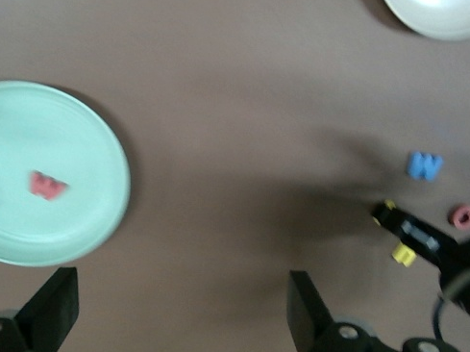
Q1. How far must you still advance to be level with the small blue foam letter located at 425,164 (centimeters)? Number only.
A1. 29.6

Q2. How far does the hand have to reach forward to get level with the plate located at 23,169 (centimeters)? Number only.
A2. 23.2

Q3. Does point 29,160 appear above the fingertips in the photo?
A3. yes

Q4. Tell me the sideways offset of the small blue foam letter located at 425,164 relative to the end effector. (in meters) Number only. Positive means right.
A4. 0.280

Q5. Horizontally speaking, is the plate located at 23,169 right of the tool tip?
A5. no

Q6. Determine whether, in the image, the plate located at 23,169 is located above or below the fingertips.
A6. above

